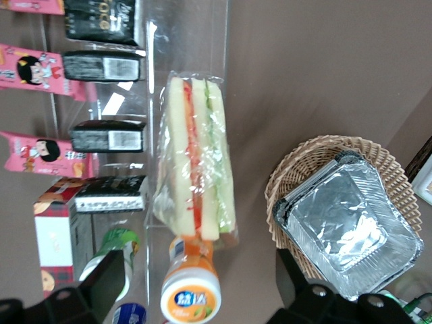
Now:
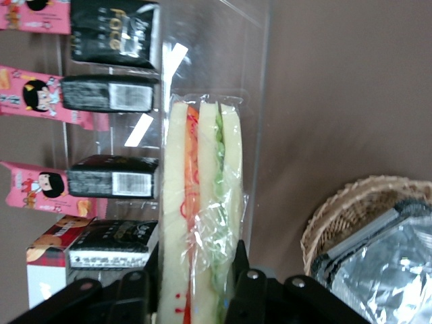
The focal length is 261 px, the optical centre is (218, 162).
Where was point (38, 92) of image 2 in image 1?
[31, 67]
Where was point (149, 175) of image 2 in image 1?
[139, 133]
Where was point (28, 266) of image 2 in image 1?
[36, 217]
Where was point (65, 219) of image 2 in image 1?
[61, 181]
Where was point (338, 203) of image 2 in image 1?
[292, 157]
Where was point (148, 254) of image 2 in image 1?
[140, 197]
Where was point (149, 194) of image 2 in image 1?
[139, 148]
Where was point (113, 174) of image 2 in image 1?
[109, 132]
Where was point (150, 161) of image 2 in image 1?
[137, 123]
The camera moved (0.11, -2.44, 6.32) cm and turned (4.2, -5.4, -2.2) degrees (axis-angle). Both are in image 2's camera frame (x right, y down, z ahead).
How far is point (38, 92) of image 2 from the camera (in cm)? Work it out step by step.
Same point in image 1: (31, 67)
Lens distortion: small
Without the rotation = (31, 67) rotated by (-4.2, 5.4, 2.2) degrees = (73, 87)
Shift in x = 73 - 38 = 35 px
Pixels from centre = 73 - 218 = -145 px
Depth = (focal length * move right - pixels from centre * move ahead) / shift = (261 * 0.11 - (-145) * 6.32) / 35 = (28.71 - (-916.4)) / 35 = 945.11 / 35 = 27.0 cm
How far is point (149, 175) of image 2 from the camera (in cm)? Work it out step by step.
Same point in image 1: (139, 133)
Lens distortion: small
Without the rotation = (139, 133) rotated by (-4.2, 5.4, 2.2) degrees = (166, 150)
Shift in y = 150 - 175 = -25 px
Pixels from centre = 150 - 162 = -12 px
Depth = (focal length * move down - pixels from centre * move ahead) / shift = (261 * (-2.44) - (-12) * 6.32) / (-25) = (-636.84 - (-75.84)) / (-25) = -561 / (-25) = 22.4 cm
